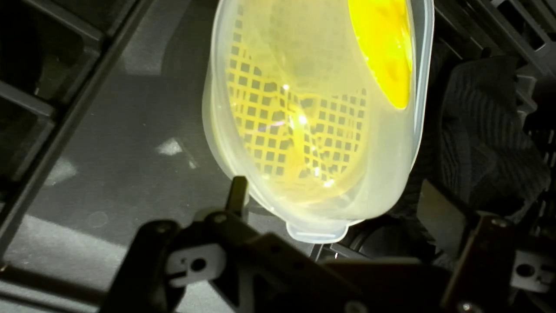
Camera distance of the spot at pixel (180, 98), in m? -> Approximately 0.247 m.
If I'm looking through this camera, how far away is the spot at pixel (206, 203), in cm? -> Approximately 25.6 cm.
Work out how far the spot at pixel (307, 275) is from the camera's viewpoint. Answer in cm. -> Approximately 8.1 cm.
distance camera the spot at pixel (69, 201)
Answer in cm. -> Approximately 21.4 cm.
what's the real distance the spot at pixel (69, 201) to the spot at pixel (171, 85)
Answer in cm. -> Approximately 10.7 cm.
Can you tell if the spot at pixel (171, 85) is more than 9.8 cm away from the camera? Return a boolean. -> True
